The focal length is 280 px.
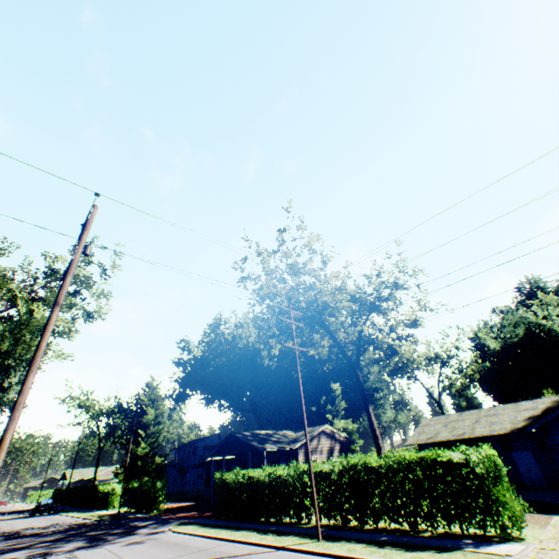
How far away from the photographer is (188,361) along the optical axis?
69.1m

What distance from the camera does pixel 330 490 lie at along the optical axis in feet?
50.5

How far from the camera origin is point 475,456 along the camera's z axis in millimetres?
11242

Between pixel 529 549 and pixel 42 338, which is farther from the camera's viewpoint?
pixel 529 549

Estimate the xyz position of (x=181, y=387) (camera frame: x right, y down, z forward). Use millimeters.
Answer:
(-23599, 25906, 67125)

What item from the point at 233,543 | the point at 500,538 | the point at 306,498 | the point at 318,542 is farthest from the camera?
the point at 306,498

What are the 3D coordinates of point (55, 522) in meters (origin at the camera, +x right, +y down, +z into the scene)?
(-24.00, 26.05, 29.94)

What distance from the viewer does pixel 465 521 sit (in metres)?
11.1

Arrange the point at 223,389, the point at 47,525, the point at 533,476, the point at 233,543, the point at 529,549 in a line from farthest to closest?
the point at 223,389 → the point at 47,525 → the point at 533,476 → the point at 233,543 → the point at 529,549

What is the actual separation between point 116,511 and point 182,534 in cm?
2374

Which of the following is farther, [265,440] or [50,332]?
[265,440]

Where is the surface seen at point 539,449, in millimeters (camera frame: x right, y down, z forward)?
(18724, 12242, 20141)

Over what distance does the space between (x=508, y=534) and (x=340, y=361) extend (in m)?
49.2

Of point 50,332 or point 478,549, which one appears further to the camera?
point 478,549

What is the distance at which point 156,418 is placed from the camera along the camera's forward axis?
47656 millimetres

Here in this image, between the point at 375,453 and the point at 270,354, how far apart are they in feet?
82.0

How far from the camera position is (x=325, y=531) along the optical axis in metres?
13.9

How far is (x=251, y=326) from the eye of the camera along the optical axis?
63.3 m

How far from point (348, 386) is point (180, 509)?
40911 mm

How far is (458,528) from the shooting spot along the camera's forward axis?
1236cm

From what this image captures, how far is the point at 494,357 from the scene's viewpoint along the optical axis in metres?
48.5

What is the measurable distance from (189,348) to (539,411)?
69321mm

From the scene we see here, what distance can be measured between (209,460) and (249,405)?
2579 centimetres
